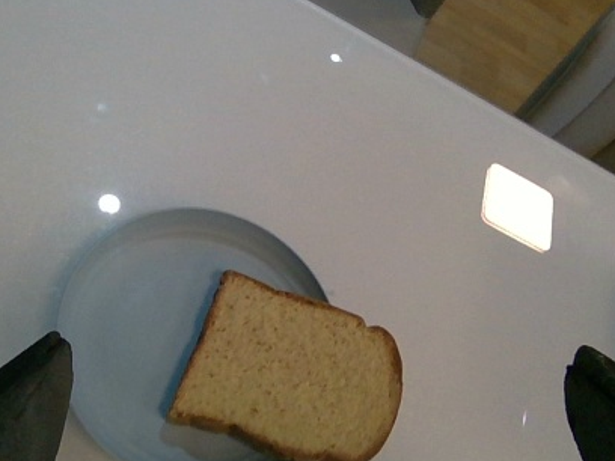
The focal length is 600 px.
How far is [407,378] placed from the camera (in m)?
0.471

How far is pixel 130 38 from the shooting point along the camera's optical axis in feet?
1.801

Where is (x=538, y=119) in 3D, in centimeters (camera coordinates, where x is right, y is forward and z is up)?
(40.8, 109.5, 19.6)

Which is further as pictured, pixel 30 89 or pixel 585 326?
pixel 585 326

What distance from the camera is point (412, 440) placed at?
1.462 feet

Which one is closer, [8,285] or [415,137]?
[8,285]

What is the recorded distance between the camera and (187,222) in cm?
44.9

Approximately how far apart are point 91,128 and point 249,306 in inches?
7.86

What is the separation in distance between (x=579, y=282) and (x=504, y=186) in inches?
4.79

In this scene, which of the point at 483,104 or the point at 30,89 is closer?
the point at 30,89

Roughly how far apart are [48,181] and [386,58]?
0.412 m

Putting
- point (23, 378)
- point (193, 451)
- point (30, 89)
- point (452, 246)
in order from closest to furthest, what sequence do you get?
point (23, 378) → point (193, 451) → point (30, 89) → point (452, 246)

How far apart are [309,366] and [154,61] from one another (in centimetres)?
31.9

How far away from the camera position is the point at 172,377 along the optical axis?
1.287 ft

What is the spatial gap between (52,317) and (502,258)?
411 millimetres

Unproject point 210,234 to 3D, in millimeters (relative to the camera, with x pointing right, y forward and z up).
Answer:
(-75, 457, -3)

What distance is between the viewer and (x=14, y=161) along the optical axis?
43.3cm

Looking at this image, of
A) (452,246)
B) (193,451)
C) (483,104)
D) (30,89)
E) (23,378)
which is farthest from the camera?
(483,104)

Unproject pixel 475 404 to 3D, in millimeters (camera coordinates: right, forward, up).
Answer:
(133, 488, -139)

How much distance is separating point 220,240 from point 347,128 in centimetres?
20.6

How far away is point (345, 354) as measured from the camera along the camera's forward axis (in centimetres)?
41.5

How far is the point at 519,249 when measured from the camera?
23.93 inches

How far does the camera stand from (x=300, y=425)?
0.377m
